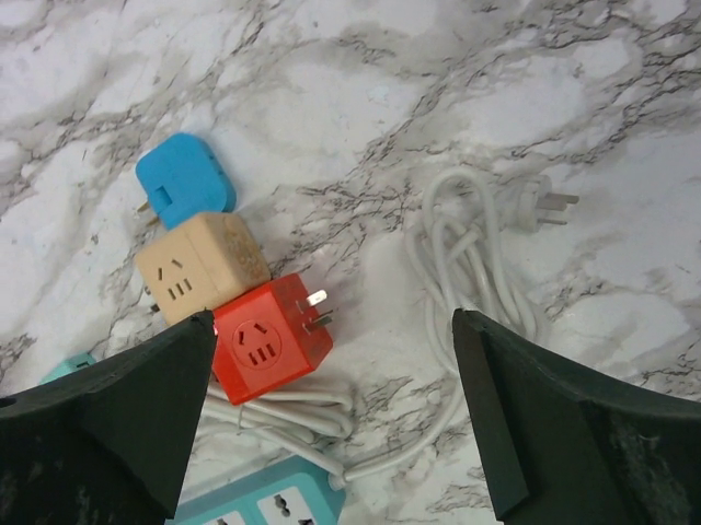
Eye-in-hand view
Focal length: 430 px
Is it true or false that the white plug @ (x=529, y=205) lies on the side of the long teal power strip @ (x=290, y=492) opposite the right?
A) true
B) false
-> B)
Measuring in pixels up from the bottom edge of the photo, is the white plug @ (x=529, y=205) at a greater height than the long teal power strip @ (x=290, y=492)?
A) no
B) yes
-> B)
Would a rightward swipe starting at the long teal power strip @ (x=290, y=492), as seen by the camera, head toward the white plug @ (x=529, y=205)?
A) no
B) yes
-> B)
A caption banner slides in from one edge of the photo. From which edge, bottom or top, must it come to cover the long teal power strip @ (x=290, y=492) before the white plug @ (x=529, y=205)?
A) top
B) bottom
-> B)
